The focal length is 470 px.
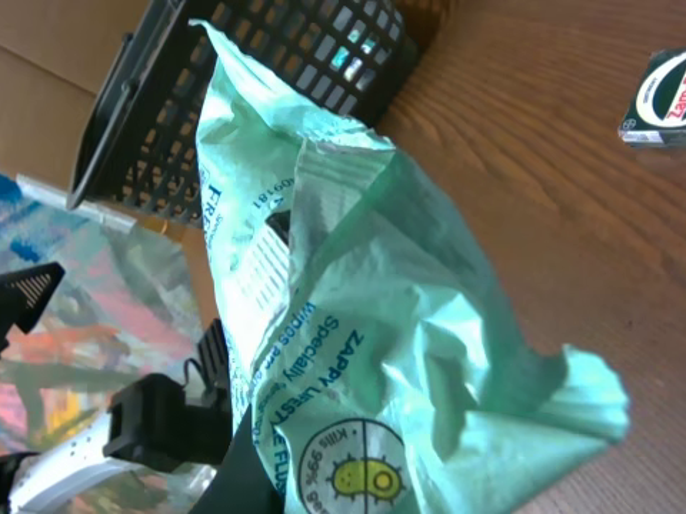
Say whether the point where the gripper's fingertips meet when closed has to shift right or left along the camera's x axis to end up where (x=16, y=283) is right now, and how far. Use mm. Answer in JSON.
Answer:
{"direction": "left", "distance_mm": 301}

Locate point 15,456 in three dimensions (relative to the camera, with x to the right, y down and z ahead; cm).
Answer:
(-42.1, 25.7, 55.6)

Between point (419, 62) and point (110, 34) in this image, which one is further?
point (110, 34)

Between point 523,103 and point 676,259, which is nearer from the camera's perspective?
point 676,259

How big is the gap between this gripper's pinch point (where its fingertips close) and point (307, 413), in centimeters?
2.6

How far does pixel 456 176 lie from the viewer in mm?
462

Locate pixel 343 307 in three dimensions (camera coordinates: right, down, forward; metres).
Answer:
(0.000, 0.008, 0.074)

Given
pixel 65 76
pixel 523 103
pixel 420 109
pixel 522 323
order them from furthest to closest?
pixel 65 76 > pixel 420 109 > pixel 523 103 > pixel 522 323

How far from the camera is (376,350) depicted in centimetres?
7.5

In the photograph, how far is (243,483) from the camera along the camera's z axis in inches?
2.42

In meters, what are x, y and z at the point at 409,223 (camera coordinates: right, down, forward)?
(0.011, -0.006, 0.082)

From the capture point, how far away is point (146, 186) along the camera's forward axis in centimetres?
50.8

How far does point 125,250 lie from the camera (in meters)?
0.970

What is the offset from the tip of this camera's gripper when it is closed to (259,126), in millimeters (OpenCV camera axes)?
(-10, -64, 8)

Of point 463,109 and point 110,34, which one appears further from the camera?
point 110,34

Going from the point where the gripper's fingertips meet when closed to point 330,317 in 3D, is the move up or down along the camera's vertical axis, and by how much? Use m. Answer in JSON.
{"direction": "up", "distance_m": 0.025}

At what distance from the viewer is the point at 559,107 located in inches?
15.89

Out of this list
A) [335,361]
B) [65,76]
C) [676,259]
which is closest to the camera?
[335,361]

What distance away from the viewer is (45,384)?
3.472ft

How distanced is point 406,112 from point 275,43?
173 millimetres

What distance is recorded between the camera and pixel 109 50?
0.784 metres

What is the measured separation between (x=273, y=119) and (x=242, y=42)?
410 millimetres

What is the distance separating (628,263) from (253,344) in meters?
0.320

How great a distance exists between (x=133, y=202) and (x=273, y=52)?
9.14 inches

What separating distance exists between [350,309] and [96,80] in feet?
2.988

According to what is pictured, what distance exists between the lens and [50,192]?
85.2 centimetres

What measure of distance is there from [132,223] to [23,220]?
20.5 cm
